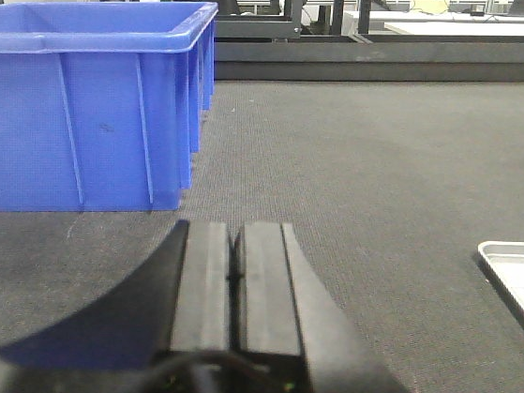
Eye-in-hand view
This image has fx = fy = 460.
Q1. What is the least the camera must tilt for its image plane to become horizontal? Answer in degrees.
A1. 63°

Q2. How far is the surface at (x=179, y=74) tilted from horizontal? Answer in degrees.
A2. 85°

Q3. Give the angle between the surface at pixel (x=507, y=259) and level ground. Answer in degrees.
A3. 3°

